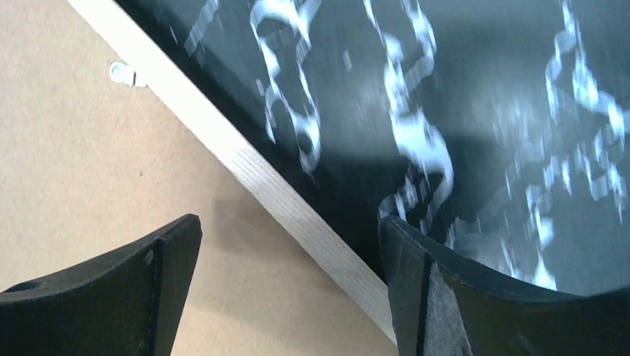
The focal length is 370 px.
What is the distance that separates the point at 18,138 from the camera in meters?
0.202

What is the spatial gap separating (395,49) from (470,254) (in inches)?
3.40

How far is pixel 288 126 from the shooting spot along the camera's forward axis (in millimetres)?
159

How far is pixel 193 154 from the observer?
0.172 meters

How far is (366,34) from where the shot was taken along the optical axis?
0.142 m

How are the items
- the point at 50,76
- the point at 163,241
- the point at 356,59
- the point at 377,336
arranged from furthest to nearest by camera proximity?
the point at 50,76, the point at 377,336, the point at 356,59, the point at 163,241

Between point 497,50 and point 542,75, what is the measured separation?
0.017 metres

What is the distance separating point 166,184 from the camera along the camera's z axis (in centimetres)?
18.0

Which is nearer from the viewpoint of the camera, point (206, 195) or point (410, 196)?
point (410, 196)

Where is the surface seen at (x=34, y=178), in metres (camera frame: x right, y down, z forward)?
(-0.162, 0.000, 0.204)

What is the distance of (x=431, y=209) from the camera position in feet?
0.487

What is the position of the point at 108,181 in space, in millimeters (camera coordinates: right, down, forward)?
(-110, 2, 190)

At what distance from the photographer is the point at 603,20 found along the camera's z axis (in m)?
0.120

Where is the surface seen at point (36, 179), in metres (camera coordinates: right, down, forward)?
(-0.161, 0.001, 0.204)

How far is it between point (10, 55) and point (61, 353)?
203 mm

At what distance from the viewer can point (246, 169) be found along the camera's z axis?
153mm

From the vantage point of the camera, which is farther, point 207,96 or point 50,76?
point 50,76

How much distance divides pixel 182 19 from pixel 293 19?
0.054 meters

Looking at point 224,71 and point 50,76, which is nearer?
point 224,71

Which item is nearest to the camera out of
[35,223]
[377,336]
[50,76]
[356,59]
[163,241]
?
[163,241]

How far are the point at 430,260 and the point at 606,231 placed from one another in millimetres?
85

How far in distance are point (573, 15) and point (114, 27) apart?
0.177 metres

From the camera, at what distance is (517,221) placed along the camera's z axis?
0.460 feet
